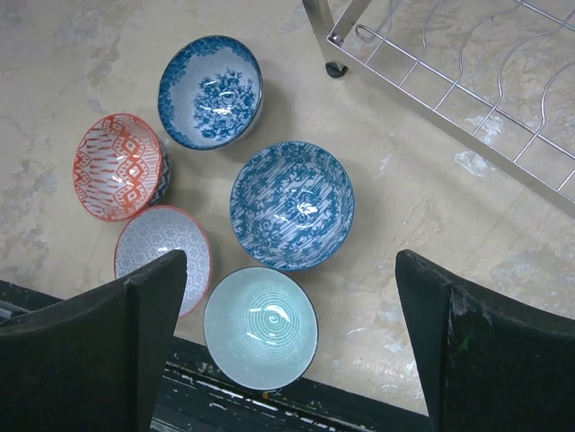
- Let's figure out how wide the rose bowl at [211, 90] is. A rough figure will do. Tell me briefly.
- 11 cm wide.
- Let's figure out how wide the mint bowl at [260, 327] is. A rough figure will do. Tell me briefly.
- 11 cm wide.
- Judging from the image, how far is the blue bowl at [292, 205] from the mint bowl at [260, 327]? A rough figure will do. Tell me briefly.
- Around 13 cm.
- How far does the camera sit from the rose bowl at [211, 90]? A rough figure will do. Tell me briefly.
- Somewhere near 40 cm.
